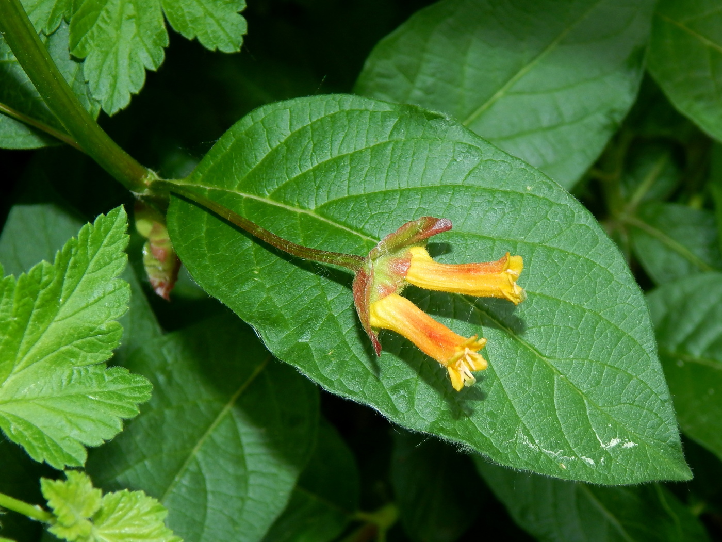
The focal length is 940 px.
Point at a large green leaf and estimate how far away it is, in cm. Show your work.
Location: (493, 207)
Endpoints: (215, 146), (688, 471)
Size in the image = √((688 − 215)² + (471 − 146)²) = 574 px
True size ≈ 8.1 cm
Distance = focal length × true size / size in the image = 940 × 8.1 / 574 = 13.3 cm
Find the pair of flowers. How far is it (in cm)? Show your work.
Location: (431, 276)
Endpoints: (364, 260), (486, 341)
Size in the image = √((486 − 364)² + (341 − 260)²) = 146 px
True size ≈ 2.0 cm
Distance = focal length × true size / size in the image = 940 × 2.0 / 146 = 12.9 cm
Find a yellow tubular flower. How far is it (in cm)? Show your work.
Location: (468, 276)
Endpoints: (409, 269), (523, 289)
Size in the image = √((523 − 409)² + (289 − 269)²) = 116 px
True size ≈ 1.5 cm
Distance = focal length × true size / size in the image = 940 × 1.5 / 116 = 12.2 cm
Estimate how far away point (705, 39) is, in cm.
19.3
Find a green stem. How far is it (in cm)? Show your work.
Location: (264, 232)
Endpoints: (153, 183), (357, 270)
Size in the image = √((357 − 153)² + (270 − 183)²) = 222 px
True size ≈ 3.1 cm
Distance = focal length × true size / size in the image = 940 × 3.1 / 222 = 13.1 cm
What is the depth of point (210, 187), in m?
0.143
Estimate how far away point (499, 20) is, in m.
0.177
